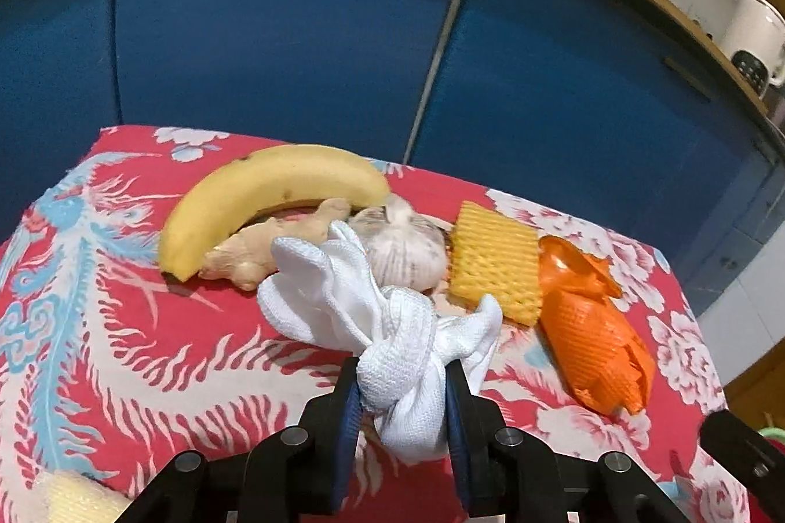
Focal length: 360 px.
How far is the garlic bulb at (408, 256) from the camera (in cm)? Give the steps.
Real size ≈ 4.6 cm
Opposite edges: (385, 204), (424, 290)
Size in pixels = √((424 − 385)² + (290 − 204)²) = 94 px
Depth = focal length × real size / size in pixels = 360 × 4.6 / 94 = 17.6 cm
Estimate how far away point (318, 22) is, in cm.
28.8
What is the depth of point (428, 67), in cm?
34.6
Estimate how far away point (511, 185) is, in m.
0.483
